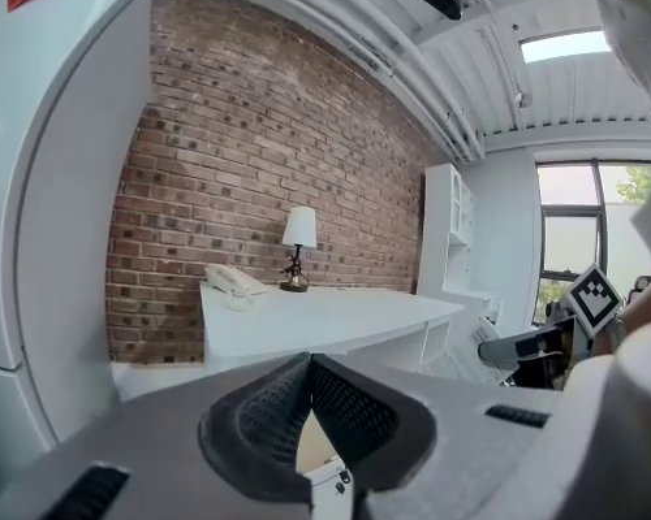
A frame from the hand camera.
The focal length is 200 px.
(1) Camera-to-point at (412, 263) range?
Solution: 1.76 m
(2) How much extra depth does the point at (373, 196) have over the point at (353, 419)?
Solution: 1.28 m
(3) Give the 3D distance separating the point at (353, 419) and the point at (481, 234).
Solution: 3.02 m
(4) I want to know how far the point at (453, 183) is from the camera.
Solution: 1.59 m
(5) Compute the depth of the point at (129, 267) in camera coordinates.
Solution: 0.54 m
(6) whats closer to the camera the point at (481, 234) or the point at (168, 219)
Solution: the point at (168, 219)
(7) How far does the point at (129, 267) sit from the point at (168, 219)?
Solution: 0.25 m
